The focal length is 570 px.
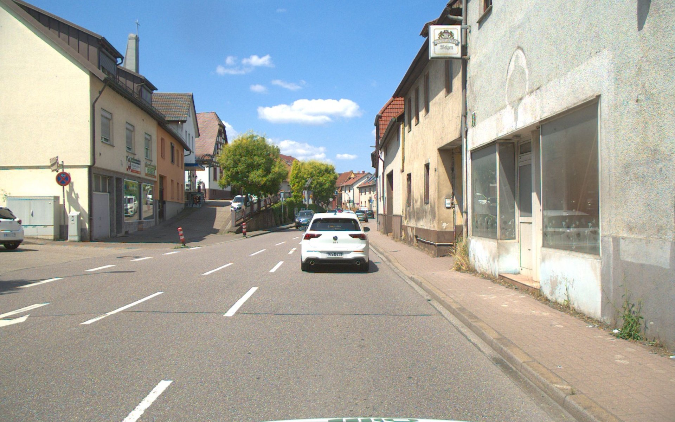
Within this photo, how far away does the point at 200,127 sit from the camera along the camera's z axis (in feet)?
235

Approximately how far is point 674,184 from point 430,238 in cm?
1225

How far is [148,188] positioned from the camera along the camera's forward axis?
36946mm

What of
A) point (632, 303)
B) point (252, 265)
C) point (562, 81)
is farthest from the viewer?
point (252, 265)

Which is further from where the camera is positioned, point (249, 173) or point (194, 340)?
point (249, 173)

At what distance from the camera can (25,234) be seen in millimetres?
19097

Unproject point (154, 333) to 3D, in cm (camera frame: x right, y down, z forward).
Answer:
(-230, 146, 693)

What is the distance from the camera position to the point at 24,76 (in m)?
24.6

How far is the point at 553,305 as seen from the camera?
7.89 metres

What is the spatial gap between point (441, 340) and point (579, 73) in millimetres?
3785

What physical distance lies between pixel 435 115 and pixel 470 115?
4.13 metres

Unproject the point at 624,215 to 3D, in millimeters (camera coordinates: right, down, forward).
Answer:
(3155, 85, 6365)

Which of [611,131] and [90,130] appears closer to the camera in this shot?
[611,131]

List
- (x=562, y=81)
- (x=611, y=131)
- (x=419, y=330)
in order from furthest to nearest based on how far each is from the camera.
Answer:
(x=562, y=81), (x=419, y=330), (x=611, y=131)

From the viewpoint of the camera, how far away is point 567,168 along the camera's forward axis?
8222 mm

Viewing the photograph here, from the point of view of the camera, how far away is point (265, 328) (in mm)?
7333

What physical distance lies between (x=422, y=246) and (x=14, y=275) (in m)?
12.0

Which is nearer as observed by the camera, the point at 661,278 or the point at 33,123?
the point at 661,278

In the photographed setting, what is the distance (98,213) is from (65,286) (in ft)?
51.1

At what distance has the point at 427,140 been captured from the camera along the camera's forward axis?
1833cm

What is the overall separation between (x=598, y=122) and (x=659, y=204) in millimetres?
1595

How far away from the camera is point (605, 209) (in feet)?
22.0

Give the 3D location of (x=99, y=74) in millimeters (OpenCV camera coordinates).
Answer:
(-10480, -5444, 24396)
